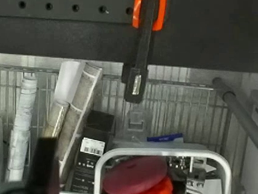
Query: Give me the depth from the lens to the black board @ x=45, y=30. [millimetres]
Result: 439
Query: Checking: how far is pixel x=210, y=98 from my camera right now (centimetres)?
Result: 112.7
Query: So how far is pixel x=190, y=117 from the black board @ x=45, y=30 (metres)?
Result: 0.749
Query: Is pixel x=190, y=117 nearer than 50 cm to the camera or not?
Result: No
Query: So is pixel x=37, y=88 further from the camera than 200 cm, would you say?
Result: No
